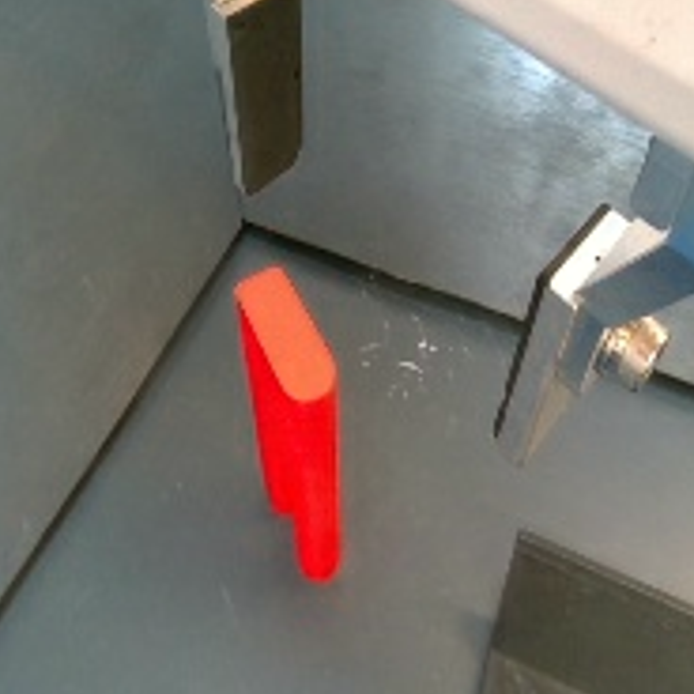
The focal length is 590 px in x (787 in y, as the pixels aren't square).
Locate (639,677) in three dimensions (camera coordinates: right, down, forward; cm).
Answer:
(11.7, 9.9, 22.9)

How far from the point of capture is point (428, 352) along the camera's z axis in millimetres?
344

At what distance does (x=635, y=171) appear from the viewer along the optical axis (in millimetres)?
326

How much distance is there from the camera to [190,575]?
0.892 ft

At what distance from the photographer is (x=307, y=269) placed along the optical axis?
1.249 ft

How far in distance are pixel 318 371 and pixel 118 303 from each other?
0.547 ft

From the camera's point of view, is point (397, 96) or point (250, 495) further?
point (397, 96)

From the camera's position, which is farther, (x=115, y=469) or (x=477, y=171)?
(x=477, y=171)

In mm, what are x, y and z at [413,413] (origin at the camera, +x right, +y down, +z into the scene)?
(36, 27, 321)

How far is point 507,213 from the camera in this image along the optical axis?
0.345 m

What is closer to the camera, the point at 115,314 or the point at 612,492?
the point at 612,492

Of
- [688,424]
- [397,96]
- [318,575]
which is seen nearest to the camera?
[318,575]

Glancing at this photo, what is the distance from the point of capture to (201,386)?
33.2cm

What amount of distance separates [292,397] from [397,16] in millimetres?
235

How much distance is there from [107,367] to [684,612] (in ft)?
0.918

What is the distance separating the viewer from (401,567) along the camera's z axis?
0.273 metres

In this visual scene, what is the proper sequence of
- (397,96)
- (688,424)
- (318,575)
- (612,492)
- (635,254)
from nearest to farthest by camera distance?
(635,254), (318,575), (612,492), (688,424), (397,96)

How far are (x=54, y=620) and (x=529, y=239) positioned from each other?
287 mm

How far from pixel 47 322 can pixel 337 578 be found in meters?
0.172

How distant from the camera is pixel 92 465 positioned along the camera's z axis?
304mm

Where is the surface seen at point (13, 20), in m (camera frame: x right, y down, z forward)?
(-0.170, -0.125, 0.306)

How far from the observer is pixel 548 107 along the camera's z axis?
33.8 cm

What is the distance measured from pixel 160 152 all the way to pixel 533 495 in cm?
25.6
